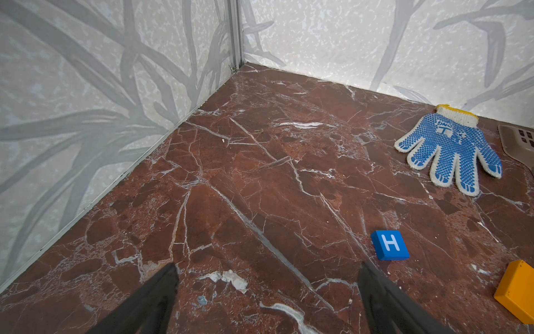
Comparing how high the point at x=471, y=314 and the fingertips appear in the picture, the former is lower.
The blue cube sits 20.0 cm from the gripper's fingertips.
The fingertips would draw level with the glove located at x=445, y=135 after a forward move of 27.6 cm.
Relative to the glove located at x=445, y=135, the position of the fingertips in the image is lower.
